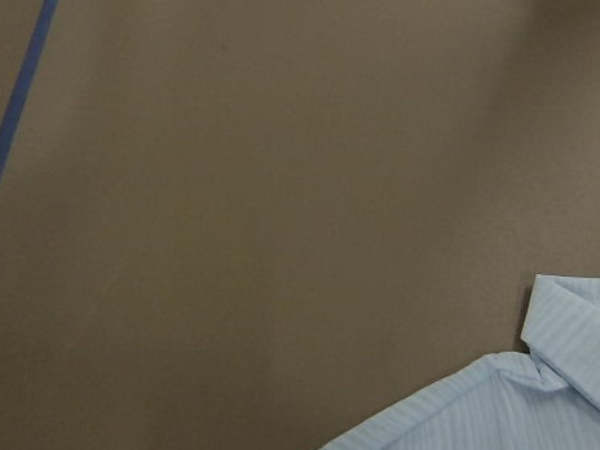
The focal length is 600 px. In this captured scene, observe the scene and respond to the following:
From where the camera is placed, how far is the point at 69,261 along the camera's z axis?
32.3cm

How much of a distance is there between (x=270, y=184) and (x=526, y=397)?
0.585 ft

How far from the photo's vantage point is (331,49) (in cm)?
40.2

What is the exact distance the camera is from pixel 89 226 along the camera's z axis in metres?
0.33

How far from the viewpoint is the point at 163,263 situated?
1.062 feet

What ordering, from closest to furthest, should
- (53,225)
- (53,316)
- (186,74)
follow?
(53,316) → (53,225) → (186,74)

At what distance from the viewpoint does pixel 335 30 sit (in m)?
0.41

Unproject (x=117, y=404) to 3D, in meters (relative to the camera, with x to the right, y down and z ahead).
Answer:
(-0.087, 0.086, 0.287)

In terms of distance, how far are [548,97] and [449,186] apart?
10.0 cm

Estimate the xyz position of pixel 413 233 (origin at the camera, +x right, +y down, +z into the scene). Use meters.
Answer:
(0.064, 0.005, 0.336)

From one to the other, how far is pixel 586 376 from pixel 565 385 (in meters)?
0.01

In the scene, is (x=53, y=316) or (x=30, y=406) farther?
(x=53, y=316)

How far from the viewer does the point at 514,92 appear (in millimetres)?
388

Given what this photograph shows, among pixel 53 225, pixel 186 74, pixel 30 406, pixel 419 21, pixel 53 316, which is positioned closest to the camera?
pixel 30 406

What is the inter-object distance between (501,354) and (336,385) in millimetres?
85

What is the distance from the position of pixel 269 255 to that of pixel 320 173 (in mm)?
61

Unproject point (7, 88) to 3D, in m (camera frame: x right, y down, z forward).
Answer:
(-0.181, -0.084, 0.380)

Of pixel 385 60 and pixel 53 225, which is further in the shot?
pixel 385 60

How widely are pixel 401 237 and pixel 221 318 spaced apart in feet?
0.36

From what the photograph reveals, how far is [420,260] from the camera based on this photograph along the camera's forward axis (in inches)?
12.93

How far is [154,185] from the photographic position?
348 mm

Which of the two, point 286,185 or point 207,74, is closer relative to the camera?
point 286,185

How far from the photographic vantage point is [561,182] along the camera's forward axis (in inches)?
13.97
